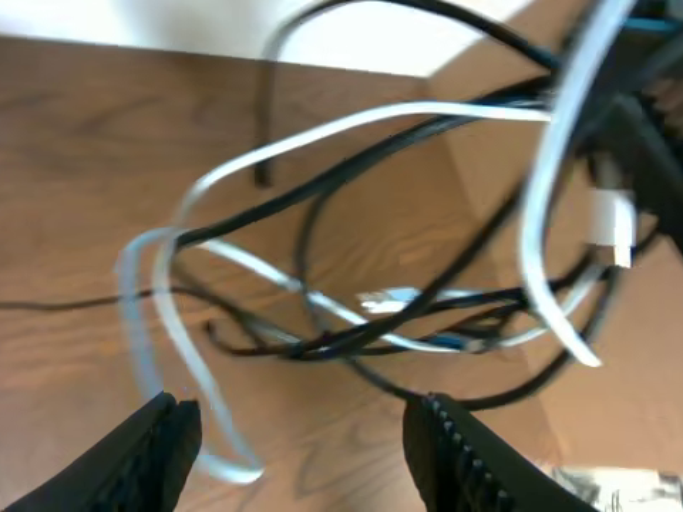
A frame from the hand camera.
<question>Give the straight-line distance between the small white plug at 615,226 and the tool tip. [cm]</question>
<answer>Approx. 10.9 cm</answer>
